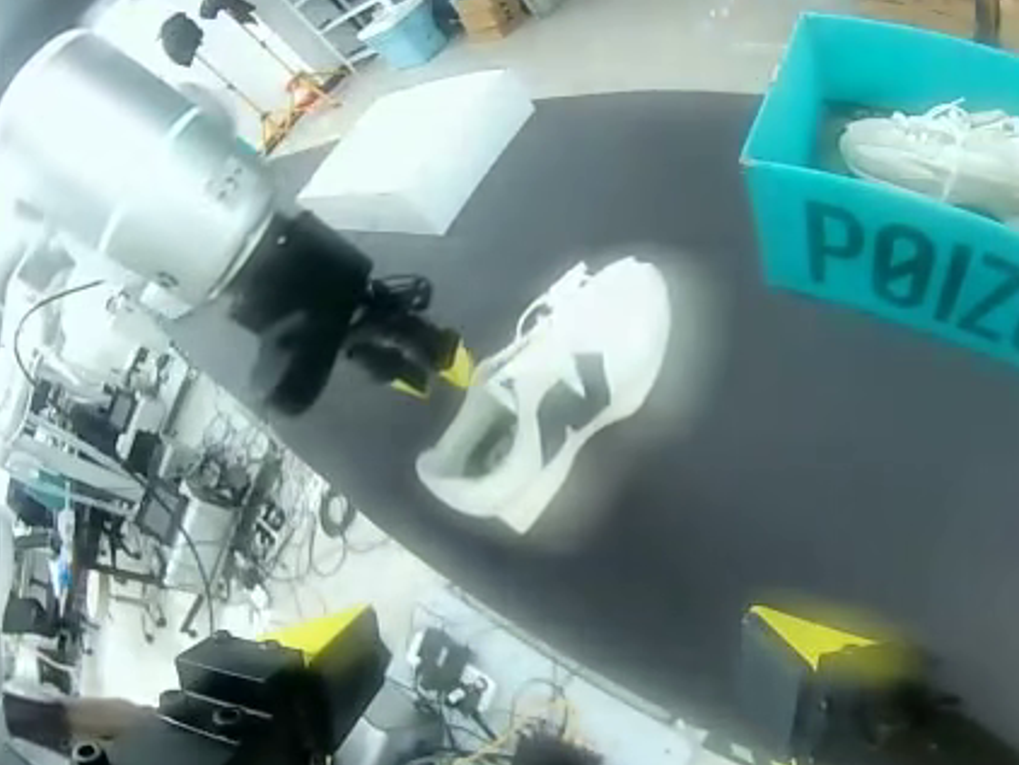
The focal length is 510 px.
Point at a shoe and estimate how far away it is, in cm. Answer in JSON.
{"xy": [546, 389], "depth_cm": 42.0}
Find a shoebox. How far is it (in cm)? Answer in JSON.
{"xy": [974, 307], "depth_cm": 30.2}
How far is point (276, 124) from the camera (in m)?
3.718
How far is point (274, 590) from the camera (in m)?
1.695
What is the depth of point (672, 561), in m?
0.409
